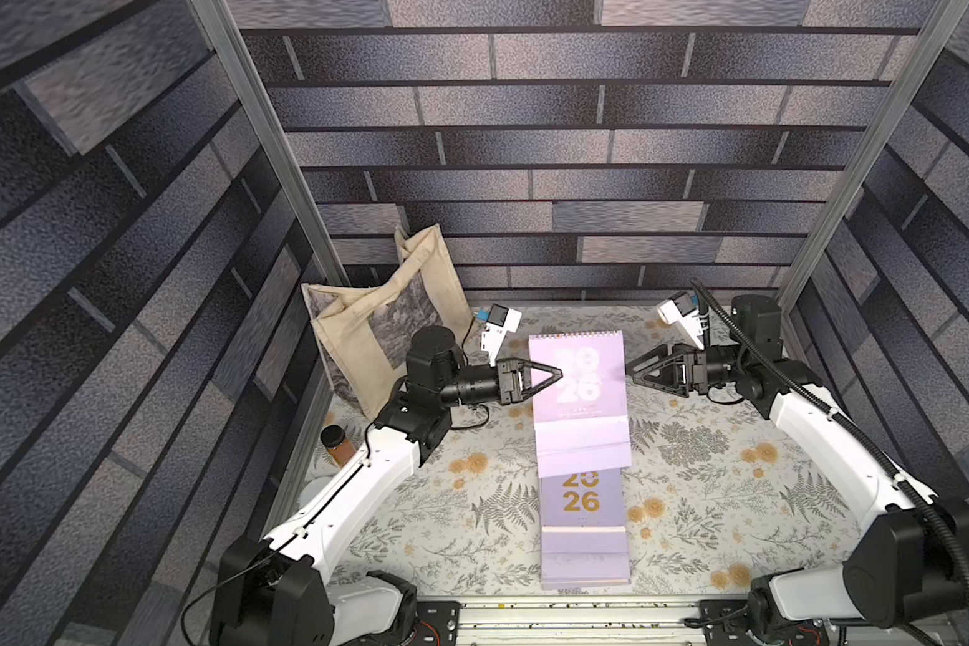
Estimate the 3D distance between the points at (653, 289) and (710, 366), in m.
0.61
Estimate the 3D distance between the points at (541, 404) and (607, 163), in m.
0.58
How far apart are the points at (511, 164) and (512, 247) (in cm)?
22.1
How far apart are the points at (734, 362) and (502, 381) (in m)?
0.34
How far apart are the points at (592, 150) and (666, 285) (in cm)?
44.4
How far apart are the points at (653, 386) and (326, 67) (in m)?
0.81
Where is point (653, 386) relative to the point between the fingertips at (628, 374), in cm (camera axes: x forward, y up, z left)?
-3.5, -1.5, -2.9
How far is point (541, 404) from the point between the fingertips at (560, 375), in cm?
5.5
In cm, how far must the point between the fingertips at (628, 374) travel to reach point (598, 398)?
6.0
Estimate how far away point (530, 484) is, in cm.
91.5
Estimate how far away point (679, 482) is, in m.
0.92
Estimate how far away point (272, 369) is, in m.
0.93
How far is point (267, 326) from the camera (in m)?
0.91
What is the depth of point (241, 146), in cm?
83.4
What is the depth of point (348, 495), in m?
0.48
